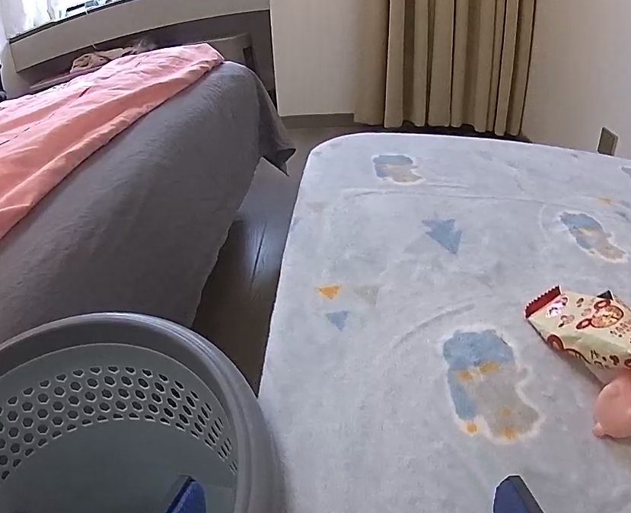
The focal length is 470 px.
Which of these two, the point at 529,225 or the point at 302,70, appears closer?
the point at 529,225

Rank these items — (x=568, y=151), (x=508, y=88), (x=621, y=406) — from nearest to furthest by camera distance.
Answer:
(x=621, y=406) < (x=568, y=151) < (x=508, y=88)

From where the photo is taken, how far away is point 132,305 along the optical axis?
0.518m

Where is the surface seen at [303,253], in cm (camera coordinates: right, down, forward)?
(-0.9, -0.2, 35.9)

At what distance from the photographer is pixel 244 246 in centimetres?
126.0

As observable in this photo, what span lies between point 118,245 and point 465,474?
1.449ft

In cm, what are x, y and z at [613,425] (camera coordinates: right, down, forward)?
(15.4, 7.9, 19.5)

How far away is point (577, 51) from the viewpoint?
131.2cm

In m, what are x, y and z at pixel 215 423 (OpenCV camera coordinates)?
(-0.061, 0.097, 0.262)

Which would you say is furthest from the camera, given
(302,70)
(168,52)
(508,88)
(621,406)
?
(302,70)

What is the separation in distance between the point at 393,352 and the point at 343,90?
1911 millimetres

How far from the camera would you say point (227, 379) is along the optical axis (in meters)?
0.226

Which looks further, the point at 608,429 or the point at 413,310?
the point at 413,310

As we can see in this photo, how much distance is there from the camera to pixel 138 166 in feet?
1.914

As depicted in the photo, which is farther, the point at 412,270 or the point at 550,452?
the point at 412,270

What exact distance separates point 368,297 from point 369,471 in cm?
13.2

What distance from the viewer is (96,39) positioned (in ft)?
6.640

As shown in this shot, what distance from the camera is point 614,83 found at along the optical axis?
1119mm

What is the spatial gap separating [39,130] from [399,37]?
4.975 ft

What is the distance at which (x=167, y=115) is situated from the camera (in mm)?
725

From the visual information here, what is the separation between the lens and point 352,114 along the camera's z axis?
2.047 meters

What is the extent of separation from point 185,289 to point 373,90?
1474 millimetres

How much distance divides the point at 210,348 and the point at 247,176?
84.1 cm
